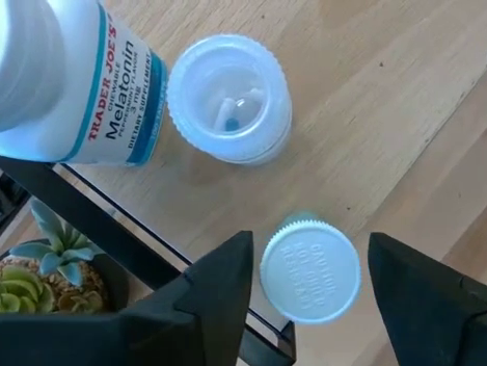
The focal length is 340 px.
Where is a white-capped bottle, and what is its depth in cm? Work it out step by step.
Location: (309, 271)
Endpoints: (267, 244), (354, 300)
Span in pixels = √((354 − 267)² + (300 − 244)²) = 103 px
Physical span ≈ 2.6 cm
Depth = focal length × physical span / span in pixels = 340 × 2.6 / 103 = 8.6 cm
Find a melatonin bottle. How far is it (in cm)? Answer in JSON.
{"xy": [46, 72], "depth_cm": 7.7}
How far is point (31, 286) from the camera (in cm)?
22.9
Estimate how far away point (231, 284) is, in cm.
7.5
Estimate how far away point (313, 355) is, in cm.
29.8
